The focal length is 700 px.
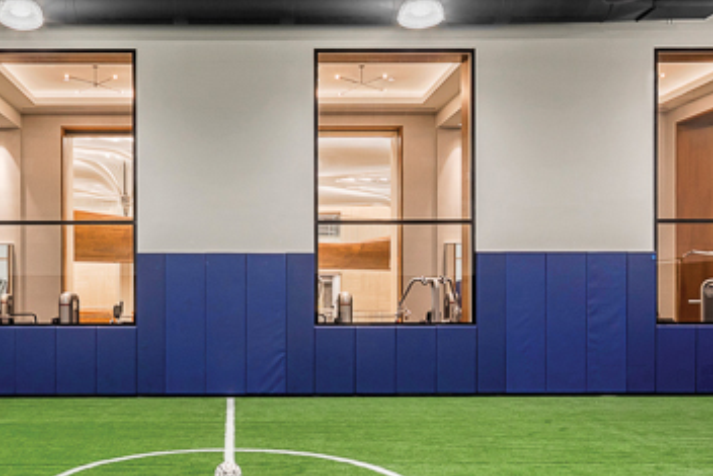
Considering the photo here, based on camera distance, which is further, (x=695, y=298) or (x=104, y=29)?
(x=695, y=298)

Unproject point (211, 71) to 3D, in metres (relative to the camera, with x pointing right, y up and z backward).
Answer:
(-2.03, 2.25, -9.58)

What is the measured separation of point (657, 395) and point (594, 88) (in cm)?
424

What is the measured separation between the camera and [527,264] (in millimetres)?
10168

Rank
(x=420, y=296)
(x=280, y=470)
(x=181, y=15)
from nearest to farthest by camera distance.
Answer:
(x=280, y=470) → (x=181, y=15) → (x=420, y=296)

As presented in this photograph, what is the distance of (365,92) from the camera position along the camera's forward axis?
15.2 m

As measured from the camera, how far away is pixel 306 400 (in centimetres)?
904

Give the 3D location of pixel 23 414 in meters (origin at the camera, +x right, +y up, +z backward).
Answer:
(-3.75, -1.98, -7.29)

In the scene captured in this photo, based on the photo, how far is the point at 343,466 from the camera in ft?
17.0

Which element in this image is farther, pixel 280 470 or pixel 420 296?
pixel 420 296

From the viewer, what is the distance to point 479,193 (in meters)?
10.1

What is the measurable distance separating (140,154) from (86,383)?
10.5 feet

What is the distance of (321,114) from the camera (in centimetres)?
1550

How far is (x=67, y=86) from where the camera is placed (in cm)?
1345

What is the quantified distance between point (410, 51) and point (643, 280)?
4.45 m

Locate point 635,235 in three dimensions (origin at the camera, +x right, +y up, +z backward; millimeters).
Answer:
(3675, -21, -10473)

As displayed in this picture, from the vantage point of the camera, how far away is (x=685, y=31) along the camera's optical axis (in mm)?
10837

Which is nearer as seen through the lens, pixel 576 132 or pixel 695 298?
pixel 576 132

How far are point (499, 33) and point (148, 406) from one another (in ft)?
22.5

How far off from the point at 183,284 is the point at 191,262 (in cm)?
32

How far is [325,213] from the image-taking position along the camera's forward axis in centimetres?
1756

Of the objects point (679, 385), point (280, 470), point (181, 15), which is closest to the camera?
point (280, 470)

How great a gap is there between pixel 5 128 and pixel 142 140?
6073 millimetres
